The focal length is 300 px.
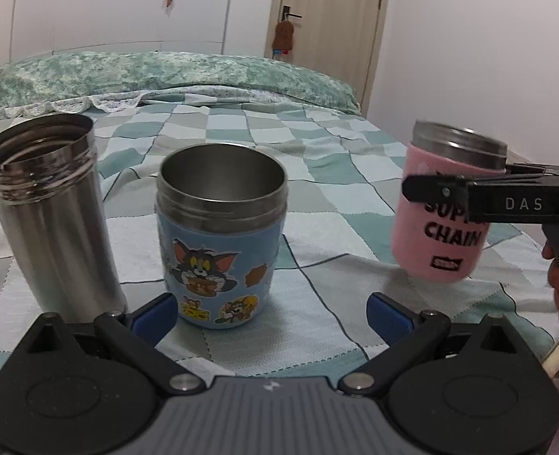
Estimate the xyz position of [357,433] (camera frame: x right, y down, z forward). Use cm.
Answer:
(1.5, 4.0, 4.7)

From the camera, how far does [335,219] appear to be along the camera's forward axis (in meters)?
0.371

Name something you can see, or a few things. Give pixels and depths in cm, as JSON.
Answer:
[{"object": "tall brushed-steel flask", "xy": [55, 215], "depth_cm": 11.0}, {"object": "checked green-and-white bedspread", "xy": [235, 123], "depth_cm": 71.9}]

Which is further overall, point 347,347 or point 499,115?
point 499,115

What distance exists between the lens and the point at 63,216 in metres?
0.113

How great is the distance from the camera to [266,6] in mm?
1714

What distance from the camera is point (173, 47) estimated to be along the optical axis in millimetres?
1726

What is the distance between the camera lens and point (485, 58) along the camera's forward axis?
1.189 meters

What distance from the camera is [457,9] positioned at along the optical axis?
49.53 inches

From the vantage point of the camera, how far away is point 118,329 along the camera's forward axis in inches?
3.16

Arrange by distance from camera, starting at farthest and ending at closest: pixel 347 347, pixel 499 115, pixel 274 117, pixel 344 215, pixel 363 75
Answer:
pixel 363 75, pixel 499 115, pixel 274 117, pixel 344 215, pixel 347 347

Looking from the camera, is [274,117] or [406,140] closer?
[274,117]

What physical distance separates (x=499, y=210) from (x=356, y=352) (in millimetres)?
140

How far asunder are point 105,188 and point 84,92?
2.423 feet

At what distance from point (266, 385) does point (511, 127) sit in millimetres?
1711

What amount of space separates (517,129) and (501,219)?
1.549 meters

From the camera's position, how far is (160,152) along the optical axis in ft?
1.599

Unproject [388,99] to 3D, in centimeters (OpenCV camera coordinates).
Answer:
(88.0, -102.1, 211.4)
